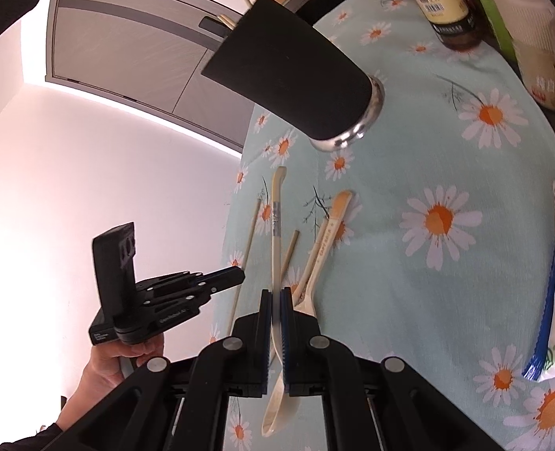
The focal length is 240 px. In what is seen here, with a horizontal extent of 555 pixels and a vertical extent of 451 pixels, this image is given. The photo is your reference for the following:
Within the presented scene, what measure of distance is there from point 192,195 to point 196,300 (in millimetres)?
1434

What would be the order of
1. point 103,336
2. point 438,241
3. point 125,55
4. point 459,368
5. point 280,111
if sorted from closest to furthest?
point 459,368 → point 438,241 → point 103,336 → point 280,111 → point 125,55

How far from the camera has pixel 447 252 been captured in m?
0.131

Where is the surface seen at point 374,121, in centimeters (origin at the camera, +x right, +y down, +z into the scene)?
(10.1, -10.9, 22.2)

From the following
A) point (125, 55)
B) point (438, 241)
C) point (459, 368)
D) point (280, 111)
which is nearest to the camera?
point (459, 368)

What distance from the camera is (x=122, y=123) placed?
127.9 centimetres

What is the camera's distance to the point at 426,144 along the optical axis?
0.165 m

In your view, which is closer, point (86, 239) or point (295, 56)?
point (295, 56)

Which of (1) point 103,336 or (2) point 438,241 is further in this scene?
(1) point 103,336

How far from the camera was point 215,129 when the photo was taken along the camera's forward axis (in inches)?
61.19

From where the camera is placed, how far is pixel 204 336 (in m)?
1.328

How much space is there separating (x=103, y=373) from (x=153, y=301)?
113 millimetres

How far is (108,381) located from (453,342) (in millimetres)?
329

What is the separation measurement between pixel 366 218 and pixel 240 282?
0.503 ft

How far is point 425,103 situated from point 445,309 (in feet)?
0.577

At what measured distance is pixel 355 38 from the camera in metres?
0.291

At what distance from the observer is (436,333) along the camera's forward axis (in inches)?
4.67

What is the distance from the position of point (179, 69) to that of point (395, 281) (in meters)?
1.451

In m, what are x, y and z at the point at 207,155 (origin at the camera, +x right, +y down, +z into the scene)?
(-0.500, -0.513, 1.654)

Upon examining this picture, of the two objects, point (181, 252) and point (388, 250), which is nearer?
point (388, 250)

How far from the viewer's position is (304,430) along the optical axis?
0.163m

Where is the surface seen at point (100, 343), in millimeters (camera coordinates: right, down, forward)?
(-177, 116, 172)

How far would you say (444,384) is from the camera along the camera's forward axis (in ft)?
0.323
